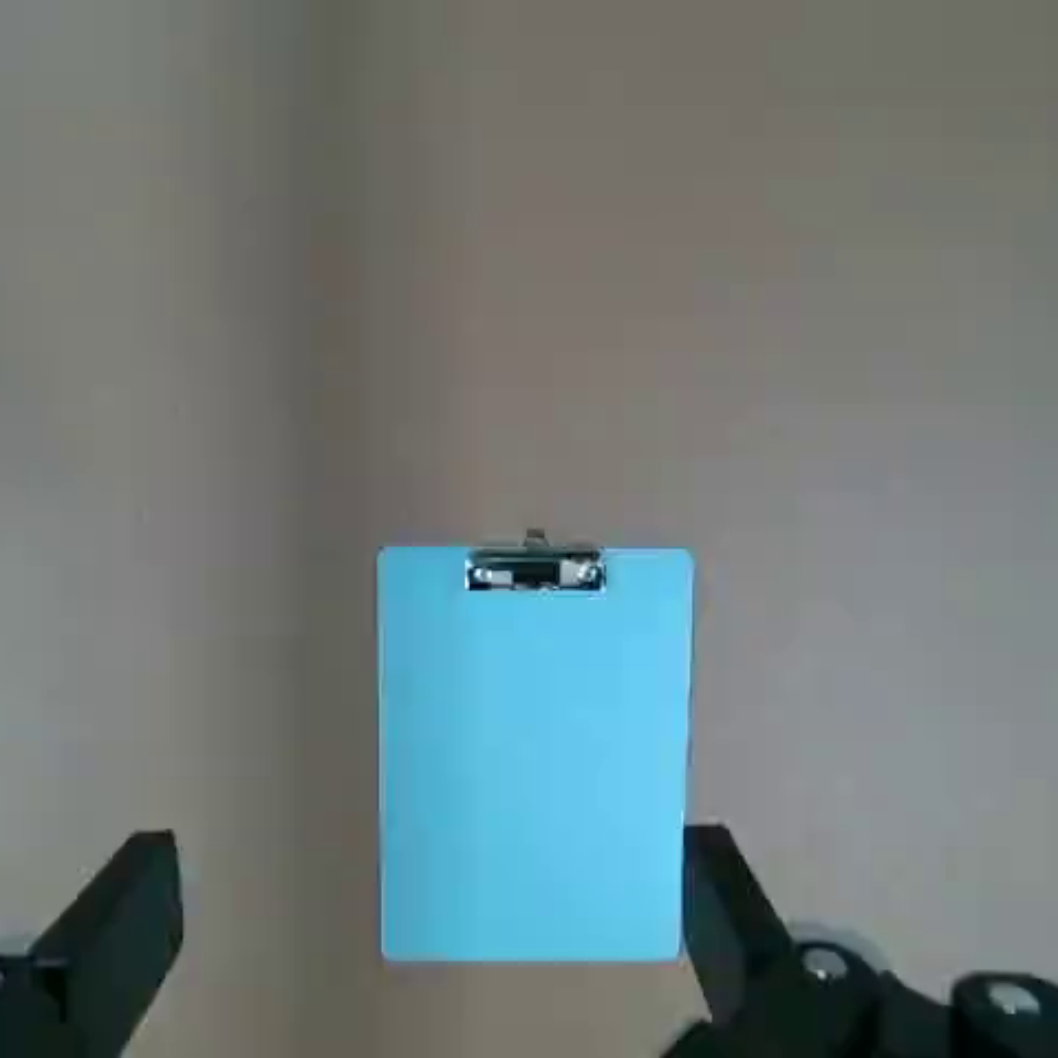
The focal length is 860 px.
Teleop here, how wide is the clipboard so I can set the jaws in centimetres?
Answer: 22.1
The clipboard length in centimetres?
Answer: 31.6
